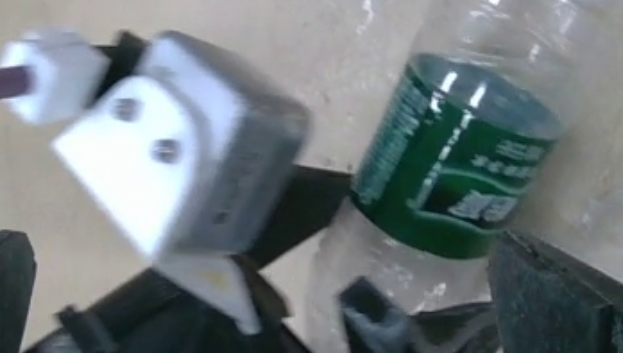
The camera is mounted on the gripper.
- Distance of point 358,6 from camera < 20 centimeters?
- No.
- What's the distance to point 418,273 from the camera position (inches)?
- The depth is 11.4 inches.
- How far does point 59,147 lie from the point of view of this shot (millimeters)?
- Somewhere near 189 millimeters.
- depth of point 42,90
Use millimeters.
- Approximately 173 millimeters.
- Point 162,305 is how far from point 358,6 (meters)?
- That's roughly 0.178 meters.
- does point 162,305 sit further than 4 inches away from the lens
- Yes.
